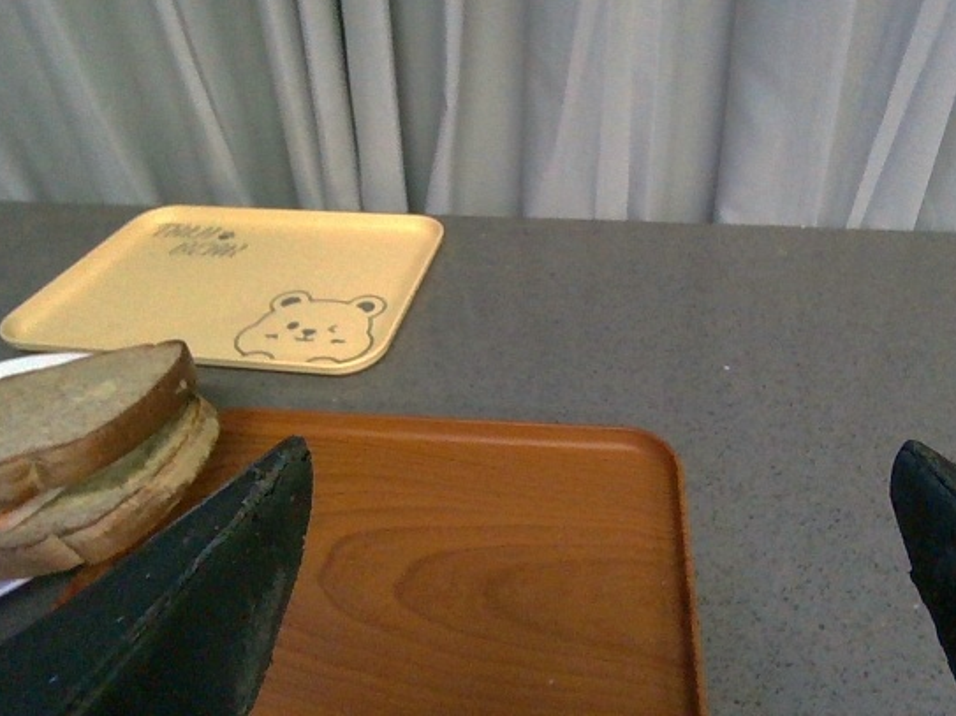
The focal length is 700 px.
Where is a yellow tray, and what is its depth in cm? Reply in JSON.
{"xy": [268, 289], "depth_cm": 58.6}
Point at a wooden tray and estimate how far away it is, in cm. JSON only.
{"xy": [495, 567], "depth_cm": 35.9}
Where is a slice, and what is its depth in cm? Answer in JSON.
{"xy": [64, 421], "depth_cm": 32.5}
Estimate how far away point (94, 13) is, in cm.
63.6
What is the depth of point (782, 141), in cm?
60.0
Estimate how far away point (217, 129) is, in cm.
67.4
